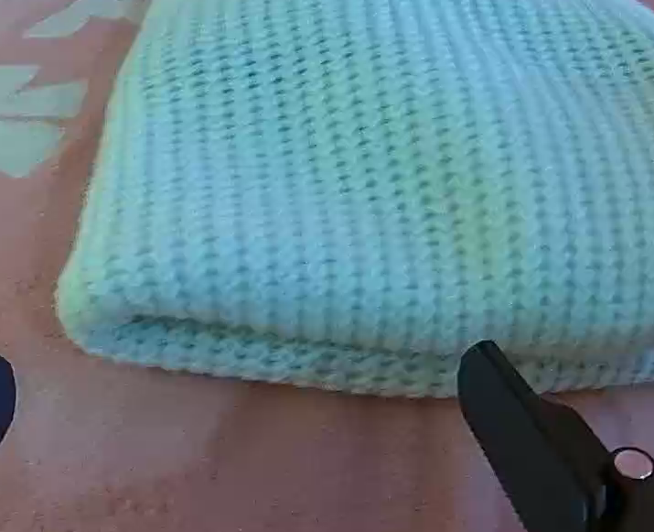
farther from camera (the surface at 379,245 vs the surface at 69,215) - The surface at 69,215.
the surface at 589,135 distance from the surface at 296,285 - 4 inches.
Euclidean distance the surface at 169,370 to the surface at 646,388 - 7 inches.
